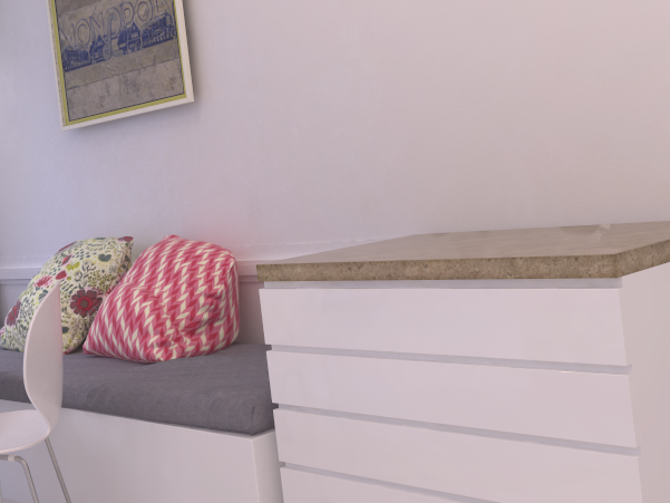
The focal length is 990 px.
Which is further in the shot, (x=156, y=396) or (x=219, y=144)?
(x=219, y=144)

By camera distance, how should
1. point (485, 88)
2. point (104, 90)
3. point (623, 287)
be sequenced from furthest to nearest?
point (104, 90) > point (485, 88) > point (623, 287)

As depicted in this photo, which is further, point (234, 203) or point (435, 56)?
point (234, 203)

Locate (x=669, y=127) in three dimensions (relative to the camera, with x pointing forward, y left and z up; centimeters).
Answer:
(249, -84, 31)

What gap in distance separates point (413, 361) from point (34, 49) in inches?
122

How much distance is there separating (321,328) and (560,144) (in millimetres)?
849

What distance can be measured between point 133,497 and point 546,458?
1.52 meters

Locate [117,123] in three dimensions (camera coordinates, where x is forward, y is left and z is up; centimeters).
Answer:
(421, 94, 55)

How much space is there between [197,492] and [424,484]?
821mm

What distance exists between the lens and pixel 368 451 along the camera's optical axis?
2.41 metres

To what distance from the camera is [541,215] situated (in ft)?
9.16

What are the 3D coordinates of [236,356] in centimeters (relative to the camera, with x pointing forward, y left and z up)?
(333, 33, -35)

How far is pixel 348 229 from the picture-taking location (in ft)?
10.9

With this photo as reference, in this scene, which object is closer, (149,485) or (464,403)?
(464,403)

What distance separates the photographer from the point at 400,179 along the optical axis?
3133 millimetres

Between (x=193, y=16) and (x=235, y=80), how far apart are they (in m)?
0.35

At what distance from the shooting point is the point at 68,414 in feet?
10.9

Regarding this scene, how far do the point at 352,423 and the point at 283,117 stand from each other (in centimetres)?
139

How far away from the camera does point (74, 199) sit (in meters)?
4.53

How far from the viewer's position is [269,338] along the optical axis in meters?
2.61

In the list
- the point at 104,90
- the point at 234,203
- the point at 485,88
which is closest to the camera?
the point at 485,88

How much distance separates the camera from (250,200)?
12.0ft

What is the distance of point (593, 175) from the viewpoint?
266 cm
